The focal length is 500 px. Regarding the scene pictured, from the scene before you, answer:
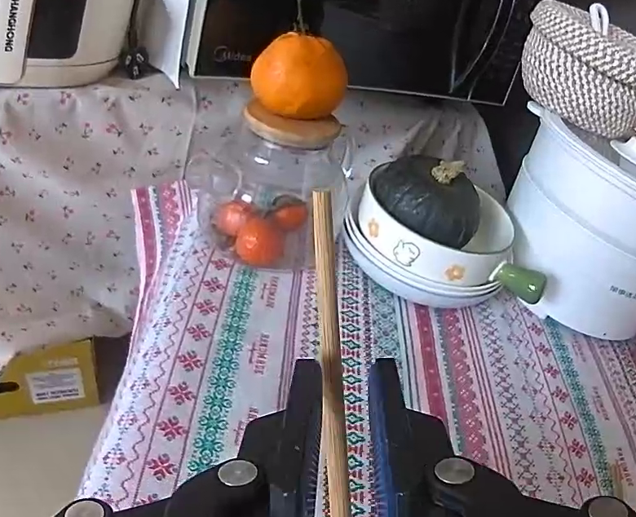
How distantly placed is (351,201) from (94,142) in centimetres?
28.4

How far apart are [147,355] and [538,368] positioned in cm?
33.9

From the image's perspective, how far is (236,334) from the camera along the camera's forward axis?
1.235 ft

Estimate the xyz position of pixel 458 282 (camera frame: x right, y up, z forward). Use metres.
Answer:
(0.123, -0.021, 0.426)

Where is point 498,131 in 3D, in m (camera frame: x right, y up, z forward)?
(0.292, 0.206, 0.757)

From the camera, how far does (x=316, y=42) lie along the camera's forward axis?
382 millimetres

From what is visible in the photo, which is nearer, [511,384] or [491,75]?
[511,384]

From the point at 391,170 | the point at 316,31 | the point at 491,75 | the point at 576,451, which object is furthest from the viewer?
the point at 491,75

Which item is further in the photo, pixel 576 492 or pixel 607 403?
pixel 607 403

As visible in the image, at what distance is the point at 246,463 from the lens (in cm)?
8.1

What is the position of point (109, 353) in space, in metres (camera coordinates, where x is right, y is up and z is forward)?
(-0.276, -0.126, 0.614)

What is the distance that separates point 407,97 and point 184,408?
20.04 inches

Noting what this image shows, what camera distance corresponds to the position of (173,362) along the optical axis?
0.338 m

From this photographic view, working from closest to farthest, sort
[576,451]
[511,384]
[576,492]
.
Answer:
[576,492]
[576,451]
[511,384]

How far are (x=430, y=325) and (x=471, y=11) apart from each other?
406mm

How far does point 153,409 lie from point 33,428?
40.5 centimetres

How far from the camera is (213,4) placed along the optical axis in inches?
16.44

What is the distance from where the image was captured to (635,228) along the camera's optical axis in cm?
38.9

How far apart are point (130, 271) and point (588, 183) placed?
0.533 m

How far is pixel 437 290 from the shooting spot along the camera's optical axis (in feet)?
1.404

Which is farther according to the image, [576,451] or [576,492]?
[576,451]

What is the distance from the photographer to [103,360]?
1.984 feet

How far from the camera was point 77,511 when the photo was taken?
0.067m
